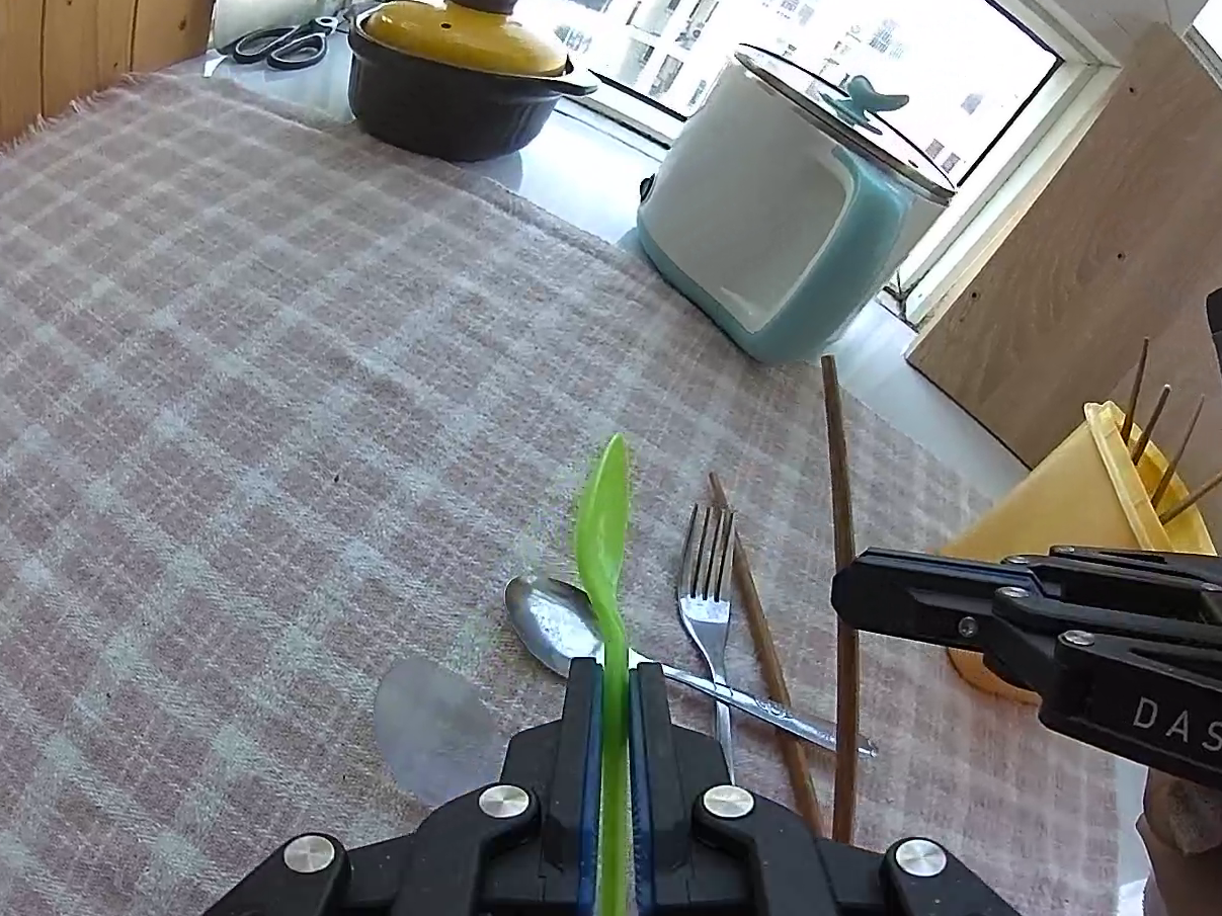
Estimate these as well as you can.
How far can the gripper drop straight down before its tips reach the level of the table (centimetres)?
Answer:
7.8 centimeters.
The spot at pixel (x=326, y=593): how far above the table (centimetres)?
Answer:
0.0 centimeters.
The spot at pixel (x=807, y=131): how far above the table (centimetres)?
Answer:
13.4 centimeters.
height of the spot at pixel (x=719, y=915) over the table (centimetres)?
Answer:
12.6 centimeters.
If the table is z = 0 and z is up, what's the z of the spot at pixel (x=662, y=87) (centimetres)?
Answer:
4.6 centimeters.
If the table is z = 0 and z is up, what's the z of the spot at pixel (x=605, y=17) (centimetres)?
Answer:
8.9 centimeters.
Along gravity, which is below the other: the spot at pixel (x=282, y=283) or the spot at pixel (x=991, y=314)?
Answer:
The spot at pixel (x=282, y=283).
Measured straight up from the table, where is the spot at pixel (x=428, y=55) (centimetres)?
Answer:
7.3 centimeters.
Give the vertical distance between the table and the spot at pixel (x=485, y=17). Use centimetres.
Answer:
9.9 centimeters.
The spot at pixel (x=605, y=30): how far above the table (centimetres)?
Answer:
7.6 centimeters.
